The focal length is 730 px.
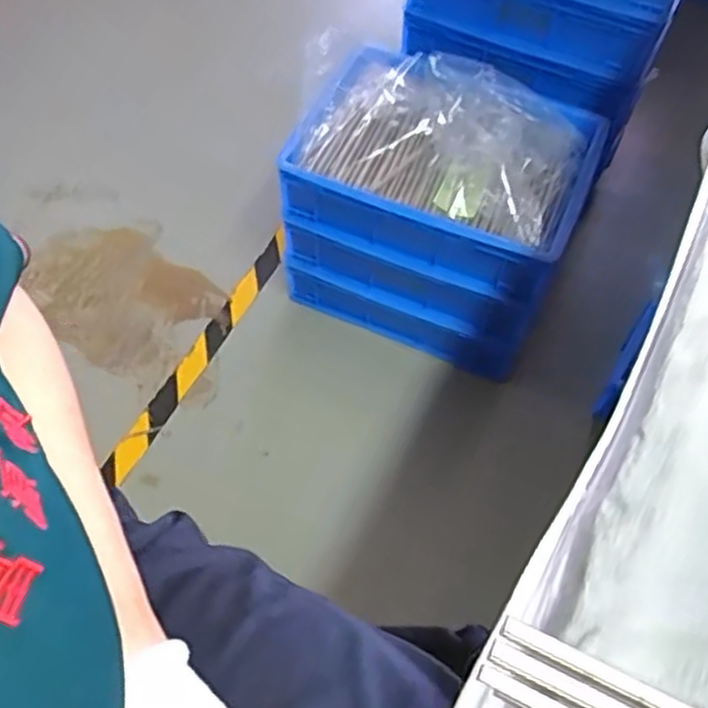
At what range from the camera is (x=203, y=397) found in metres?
1.150

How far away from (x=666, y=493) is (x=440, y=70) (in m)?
0.873

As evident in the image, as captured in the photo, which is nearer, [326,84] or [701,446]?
[701,446]

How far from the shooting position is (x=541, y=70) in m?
1.114

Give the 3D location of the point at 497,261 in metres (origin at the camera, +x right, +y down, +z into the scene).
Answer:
(0.194, -0.125, 0.986)

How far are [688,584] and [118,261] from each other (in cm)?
111.9

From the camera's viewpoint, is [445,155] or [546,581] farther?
[445,155]

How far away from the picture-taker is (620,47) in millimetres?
1046

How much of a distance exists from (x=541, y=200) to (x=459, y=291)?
0.547ft

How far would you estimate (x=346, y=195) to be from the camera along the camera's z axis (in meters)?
0.981

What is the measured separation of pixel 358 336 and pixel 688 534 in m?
0.960

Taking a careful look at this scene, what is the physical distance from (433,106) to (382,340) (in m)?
0.389

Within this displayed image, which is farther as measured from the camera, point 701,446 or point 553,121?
point 553,121

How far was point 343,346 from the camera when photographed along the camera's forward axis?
48.54 inches

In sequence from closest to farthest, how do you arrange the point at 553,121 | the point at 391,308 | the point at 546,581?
1. the point at 546,581
2. the point at 553,121
3. the point at 391,308

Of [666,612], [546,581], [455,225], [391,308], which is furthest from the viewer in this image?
[391,308]

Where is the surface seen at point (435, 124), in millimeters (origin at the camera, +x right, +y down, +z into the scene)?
(113, -319, 1018)

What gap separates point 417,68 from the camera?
106.1 centimetres

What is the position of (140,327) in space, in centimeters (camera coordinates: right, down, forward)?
(-34.4, -4.2, 117.5)

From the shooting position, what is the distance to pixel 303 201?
3.398 ft

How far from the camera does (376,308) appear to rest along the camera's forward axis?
1.170 m

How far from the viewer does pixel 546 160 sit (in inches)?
41.04

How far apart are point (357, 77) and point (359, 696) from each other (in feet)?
2.878
